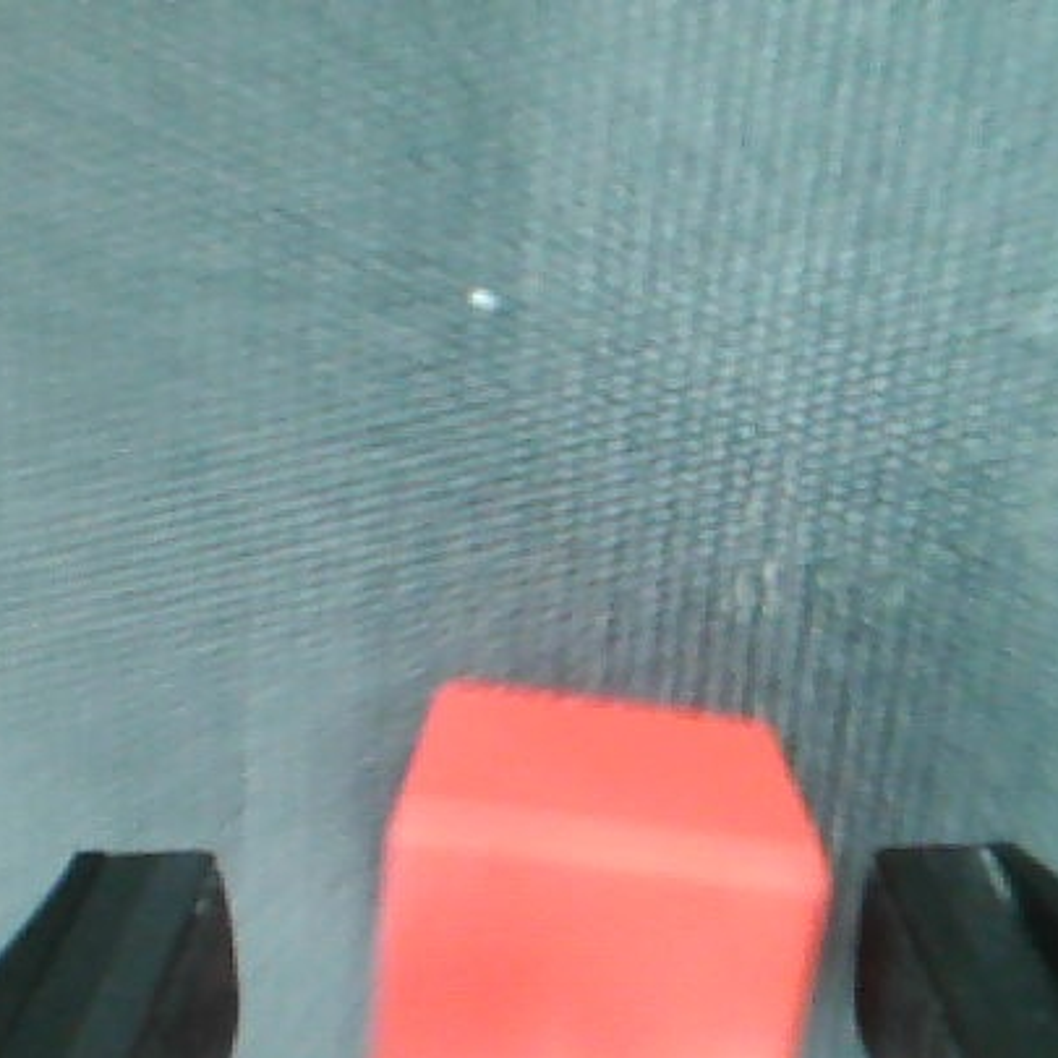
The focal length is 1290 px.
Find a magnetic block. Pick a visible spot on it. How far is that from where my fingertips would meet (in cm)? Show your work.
Where the fingertips would meet: pixel (531, 906), depth ≈ 12.0 cm
Magnetic block: pixel (594, 993), depth ≈ 10.1 cm
Forward = object depth - fingertip depth = 10.1 - 12.0 = -1.9 cm
Right of the fingertips ≈ 0.5 cm
Down from the fingertips ≈ 0.2 cm
Straight-line distance = sqrt(forward^2 + right^2 + down^2) = sqrt((-1.9)^2 + 0.5^2 + 0.2^2) = 2.0 cm
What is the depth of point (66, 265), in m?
0.128
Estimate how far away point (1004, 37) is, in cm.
11.6
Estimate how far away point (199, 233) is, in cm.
12.6
